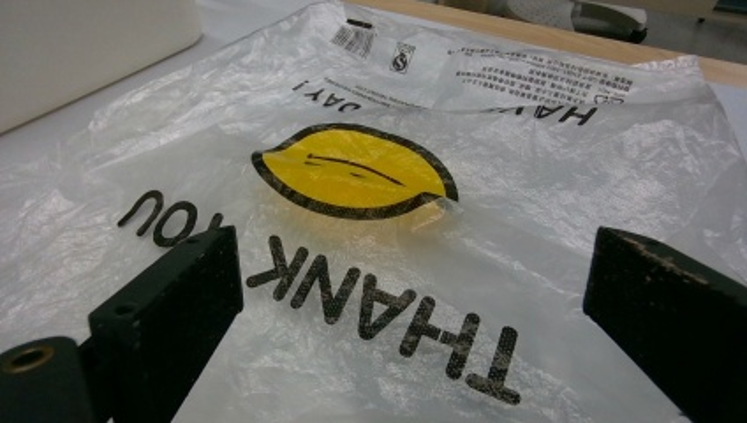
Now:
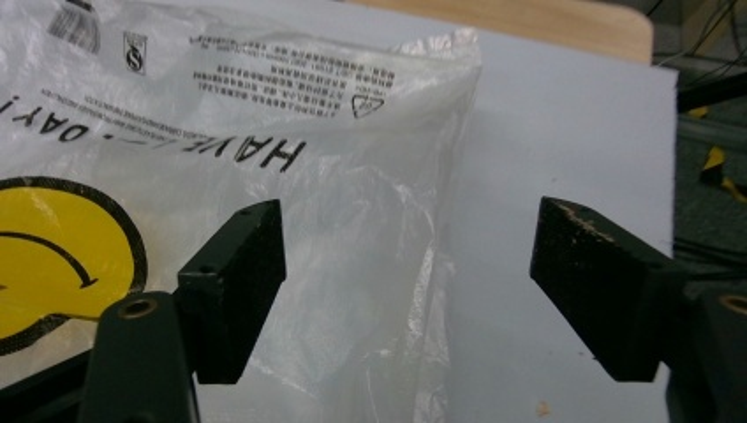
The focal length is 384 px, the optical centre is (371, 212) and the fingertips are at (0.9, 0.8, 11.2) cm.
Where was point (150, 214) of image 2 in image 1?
[453, 152]
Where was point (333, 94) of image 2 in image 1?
[579, 93]
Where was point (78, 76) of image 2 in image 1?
[351, 71]
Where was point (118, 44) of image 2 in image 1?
[388, 51]
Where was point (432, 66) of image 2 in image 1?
[662, 78]
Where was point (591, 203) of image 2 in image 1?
out of view
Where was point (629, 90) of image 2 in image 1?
out of view
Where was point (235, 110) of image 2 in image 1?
[493, 98]
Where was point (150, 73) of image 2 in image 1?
[412, 72]
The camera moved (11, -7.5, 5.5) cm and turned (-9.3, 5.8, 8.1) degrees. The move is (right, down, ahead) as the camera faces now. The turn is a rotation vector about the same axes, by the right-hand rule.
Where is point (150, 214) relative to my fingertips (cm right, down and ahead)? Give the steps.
Same point in image 1: (453, 152)
Lens distortion: small
With the camera's turn undone = (453, 152) rotated by (9.3, -5.8, -8.1) degrees = (402, 79)
Parallax in x = 402 − 150 = 252 px
Pixels from centre = 402 − 371 = 31 px
Depth = (focal length × move right − pixels from centre × move ahead) / parallax = (384 × 11 − 31 × 5.5) / 252 = (4224 − 170.5) / 252 = 4053.5 / 252 = 16.1 cm
Right of the camera = (x − centre x) × depth / focal length = (150 − 371) × 16.1 / 384 = -9.3 cm
Down from the camera = (y − centre y) × depth / focal length = (214 − 212) × 16.1 / 384 = 0.1 cm
Offset = (right, down, depth) − fingertips = (-9.3, 0.1, 16.1) − (0.9, 0.8, 11.2) = (-10.2, -0.7, 4.9) cm
Between the fingers? no
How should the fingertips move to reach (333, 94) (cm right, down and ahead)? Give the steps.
Same point in image 1: (579, 93)
Lens distortion: small
With the camera's turn undone = (579, 93) rotated by (9.3, -5.8, -8.1) degrees = (521, 1)
Parallax in x = 521 − 333 = 188 px
Pixels from centre = 521 − 371 = 150 px
Depth = (focal length × move right − pixels from centre × move ahead) / parallax = (384 × 11 − 150 × 5.5) / 188 = (4224 − 825) / 188 = 3399 / 188 = 18.1 cm
Right of the camera = (x − centre x) × depth / focal length = (333 − 371) × 18.1 / 384 = -1.8 cm
Down from the camera = (y − centre y) × depth / focal length = (94 − 212) × 18.1 / 384 = -5.6 cm
Offset = (right, down, depth) − fingertips = (-1.8, -5.6, 18.1) − (0.9, 0.8, 11.2) = (-2.7, -6.4, 6.9) cm
Between the fingers? no
